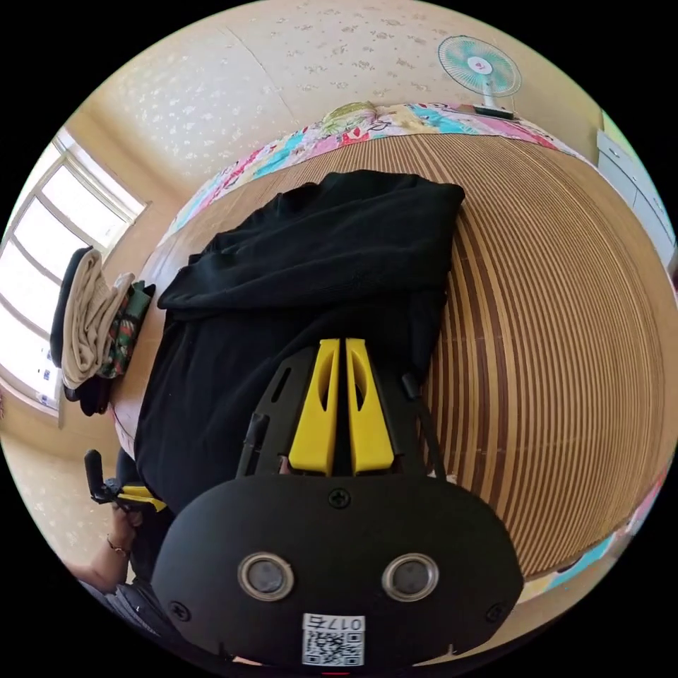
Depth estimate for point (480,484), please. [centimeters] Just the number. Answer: 10.4
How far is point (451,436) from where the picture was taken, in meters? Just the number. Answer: 0.126
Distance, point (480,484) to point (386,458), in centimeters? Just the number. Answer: 11.8
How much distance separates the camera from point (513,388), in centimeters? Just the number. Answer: 11.8
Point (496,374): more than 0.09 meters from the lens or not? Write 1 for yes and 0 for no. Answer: 1
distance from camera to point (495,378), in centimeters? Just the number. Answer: 12.6
